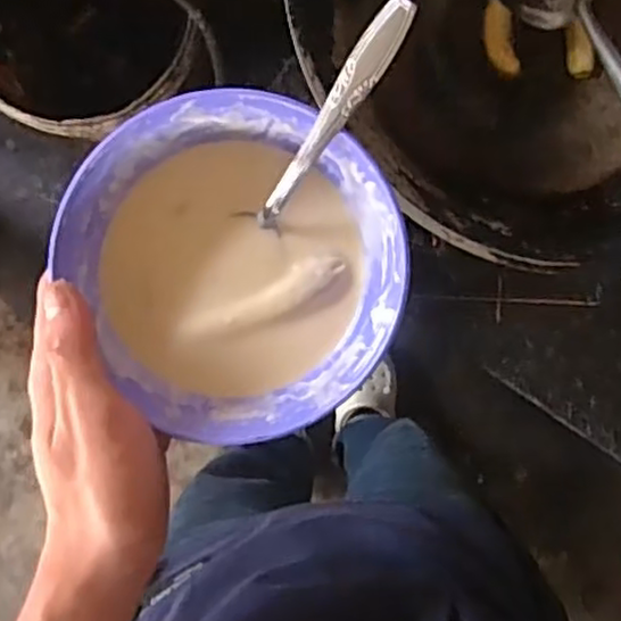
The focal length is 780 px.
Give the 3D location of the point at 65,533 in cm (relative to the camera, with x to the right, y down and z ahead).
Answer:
(-9.5, 8.7, 32.4)

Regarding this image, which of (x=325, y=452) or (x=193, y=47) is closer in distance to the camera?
(x=193, y=47)

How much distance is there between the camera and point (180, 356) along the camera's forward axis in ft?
1.180

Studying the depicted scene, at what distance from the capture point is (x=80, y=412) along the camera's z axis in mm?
319

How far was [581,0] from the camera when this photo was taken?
2.108 ft

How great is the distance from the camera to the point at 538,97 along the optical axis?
2.455ft

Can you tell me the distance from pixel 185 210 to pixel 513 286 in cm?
60.9

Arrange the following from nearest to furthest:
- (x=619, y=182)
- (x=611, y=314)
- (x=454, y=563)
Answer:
(x=454, y=563)
(x=619, y=182)
(x=611, y=314)

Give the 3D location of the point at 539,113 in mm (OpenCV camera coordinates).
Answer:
(228, -196, 745)

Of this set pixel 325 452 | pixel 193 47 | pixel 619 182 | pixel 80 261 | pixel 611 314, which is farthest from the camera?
pixel 325 452

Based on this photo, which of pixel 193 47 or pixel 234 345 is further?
pixel 193 47

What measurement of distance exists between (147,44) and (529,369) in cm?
94.0

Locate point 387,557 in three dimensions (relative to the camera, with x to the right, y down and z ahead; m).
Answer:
(0.047, 0.145, 0.464)

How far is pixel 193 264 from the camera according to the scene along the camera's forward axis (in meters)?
0.361

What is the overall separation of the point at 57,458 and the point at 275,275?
0.387 feet

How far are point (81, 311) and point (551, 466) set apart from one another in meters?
1.339

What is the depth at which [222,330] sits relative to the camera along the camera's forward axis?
361 mm

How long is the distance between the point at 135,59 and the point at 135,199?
117.1cm

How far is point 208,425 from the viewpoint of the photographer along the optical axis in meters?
0.343

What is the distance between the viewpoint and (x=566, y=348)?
0.913m

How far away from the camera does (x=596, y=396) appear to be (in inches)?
36.29

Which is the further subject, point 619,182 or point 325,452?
point 325,452
